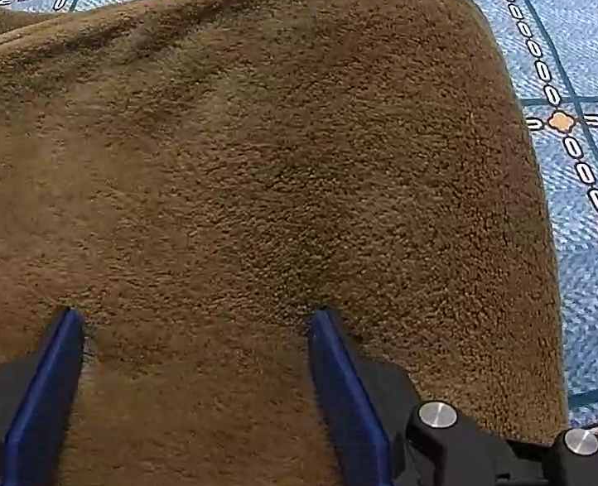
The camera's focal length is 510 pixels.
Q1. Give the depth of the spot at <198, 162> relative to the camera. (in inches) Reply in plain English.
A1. It's about 5.1 inches away.

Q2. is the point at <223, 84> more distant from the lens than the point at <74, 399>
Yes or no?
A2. Yes.

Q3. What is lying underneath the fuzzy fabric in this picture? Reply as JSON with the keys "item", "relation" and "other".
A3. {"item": "blue patterned cloth", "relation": "under", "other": "brown fuzzy fabric"}

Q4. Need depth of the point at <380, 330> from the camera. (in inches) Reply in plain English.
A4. I'd estimate 4.5 inches.

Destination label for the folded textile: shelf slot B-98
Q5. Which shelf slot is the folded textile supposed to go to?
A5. The folded textile should go to shelf slot B-98.

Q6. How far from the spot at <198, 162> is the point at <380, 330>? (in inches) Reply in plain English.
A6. About 2.5 inches, straight-line.

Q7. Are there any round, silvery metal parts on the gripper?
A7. Yes, there are.

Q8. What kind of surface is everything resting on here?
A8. It looks like a surface covered with light blue, denim-look material printed with chain-like lines.

